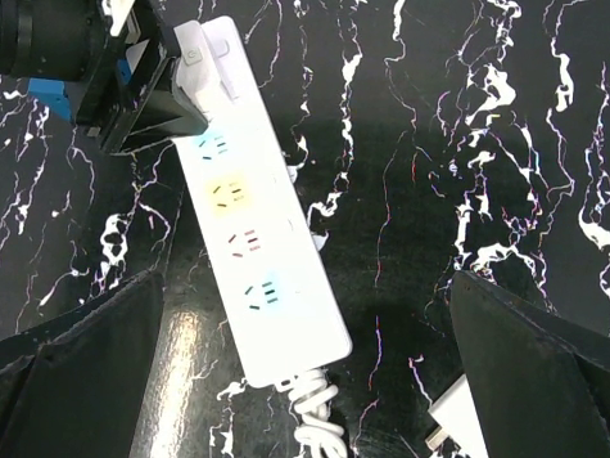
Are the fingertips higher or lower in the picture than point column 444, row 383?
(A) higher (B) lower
(A)
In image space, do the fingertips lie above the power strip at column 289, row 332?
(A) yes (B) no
(A)
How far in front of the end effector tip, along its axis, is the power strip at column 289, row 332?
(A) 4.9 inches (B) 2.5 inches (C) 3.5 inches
(C)
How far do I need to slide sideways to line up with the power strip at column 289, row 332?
left 0.5 inches
